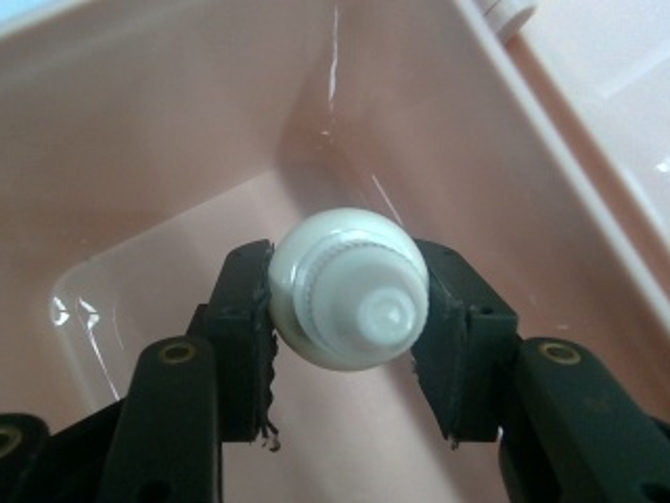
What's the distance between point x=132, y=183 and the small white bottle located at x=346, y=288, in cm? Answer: 11.2 cm
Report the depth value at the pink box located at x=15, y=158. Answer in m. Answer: 0.112 m
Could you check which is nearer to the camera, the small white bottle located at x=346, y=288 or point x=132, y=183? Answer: the small white bottle located at x=346, y=288
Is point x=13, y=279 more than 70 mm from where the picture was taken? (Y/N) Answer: Y
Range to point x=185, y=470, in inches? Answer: 1.9 in
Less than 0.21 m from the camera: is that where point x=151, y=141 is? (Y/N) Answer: Y
